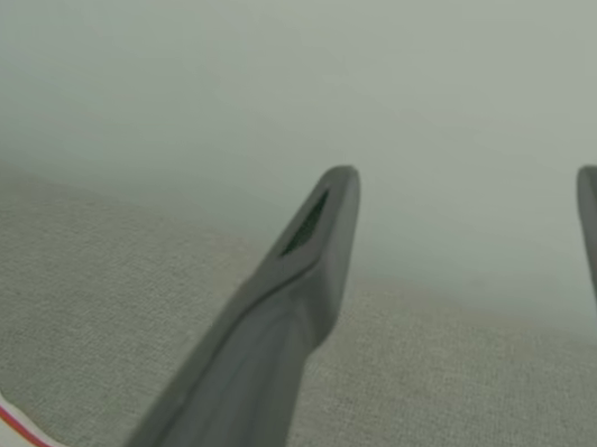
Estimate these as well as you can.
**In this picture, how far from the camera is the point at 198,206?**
It's 74 centimetres away.

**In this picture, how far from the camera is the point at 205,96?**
It's 67 centimetres away.

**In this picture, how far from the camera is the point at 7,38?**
It's 76 centimetres away.

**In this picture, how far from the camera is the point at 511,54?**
It's 49 centimetres away.

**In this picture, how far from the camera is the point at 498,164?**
It's 55 centimetres away.

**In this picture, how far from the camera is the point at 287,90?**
It's 62 centimetres away.

